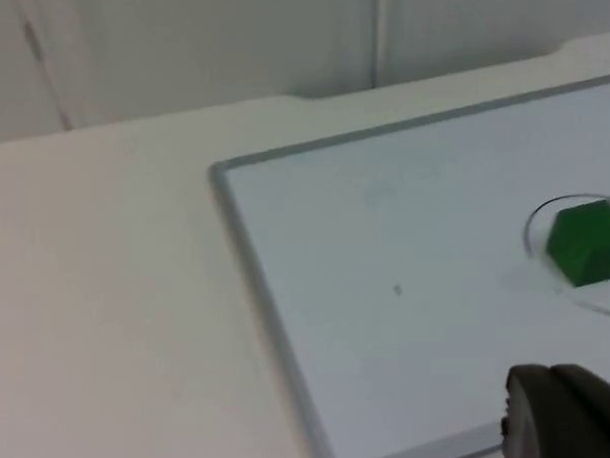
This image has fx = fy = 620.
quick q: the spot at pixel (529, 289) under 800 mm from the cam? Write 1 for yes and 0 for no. 1
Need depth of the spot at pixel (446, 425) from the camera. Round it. approx. 44 cm
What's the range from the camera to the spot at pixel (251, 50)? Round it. approx. 75 cm
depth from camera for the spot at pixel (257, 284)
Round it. approx. 55 cm
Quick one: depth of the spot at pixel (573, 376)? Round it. approx. 11 cm
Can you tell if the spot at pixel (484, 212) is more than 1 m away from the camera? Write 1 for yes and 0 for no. 0
